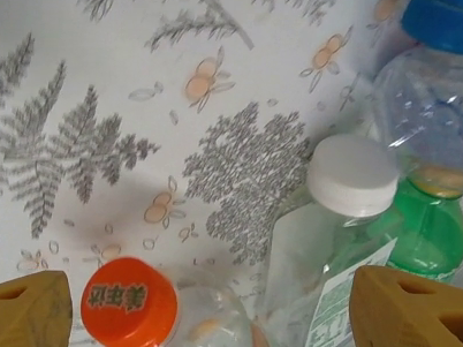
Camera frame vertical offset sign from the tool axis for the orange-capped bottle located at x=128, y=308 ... Down.
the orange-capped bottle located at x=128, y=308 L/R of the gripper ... Left.
